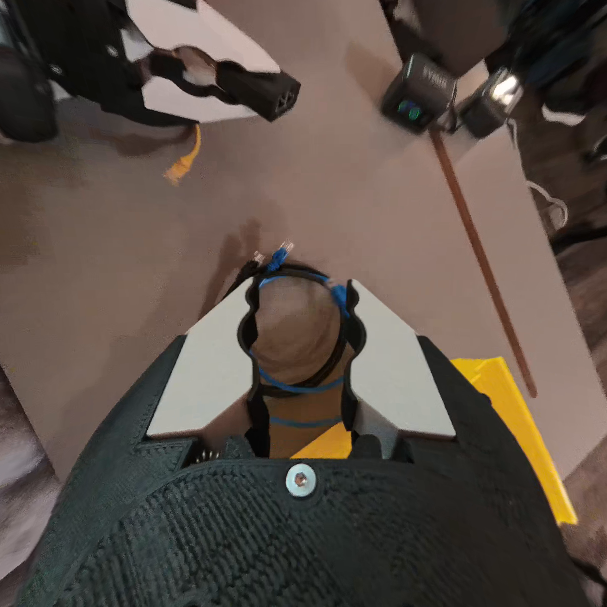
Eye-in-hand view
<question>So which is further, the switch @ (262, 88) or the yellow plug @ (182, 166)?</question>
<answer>the yellow plug</answer>
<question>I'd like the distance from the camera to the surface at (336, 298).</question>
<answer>32.3 centimetres</answer>
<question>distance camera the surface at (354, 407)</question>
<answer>7.2 centimetres</answer>
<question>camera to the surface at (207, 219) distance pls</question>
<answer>28.8 centimetres</answer>
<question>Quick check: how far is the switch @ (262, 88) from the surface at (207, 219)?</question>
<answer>14.0 centimetres</answer>
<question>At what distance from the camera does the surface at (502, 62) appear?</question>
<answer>133.7 centimetres</answer>
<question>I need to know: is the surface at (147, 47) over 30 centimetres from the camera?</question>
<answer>no</answer>
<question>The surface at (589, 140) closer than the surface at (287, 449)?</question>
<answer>no</answer>
